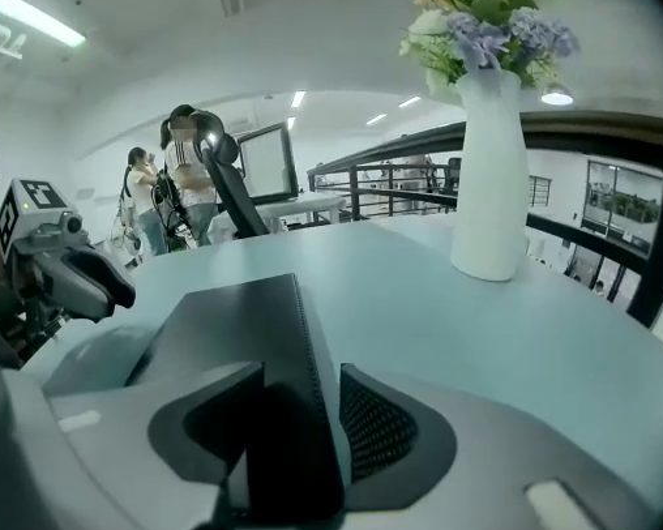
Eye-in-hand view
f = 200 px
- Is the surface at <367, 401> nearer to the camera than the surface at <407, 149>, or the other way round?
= surface at <367, 401>
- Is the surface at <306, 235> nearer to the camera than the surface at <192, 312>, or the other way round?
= surface at <192, 312>
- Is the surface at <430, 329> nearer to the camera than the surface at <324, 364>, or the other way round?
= surface at <324, 364>
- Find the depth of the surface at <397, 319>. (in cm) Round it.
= 17
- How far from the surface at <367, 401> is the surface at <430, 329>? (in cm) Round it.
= 11
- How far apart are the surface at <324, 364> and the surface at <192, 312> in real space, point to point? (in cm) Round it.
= 13
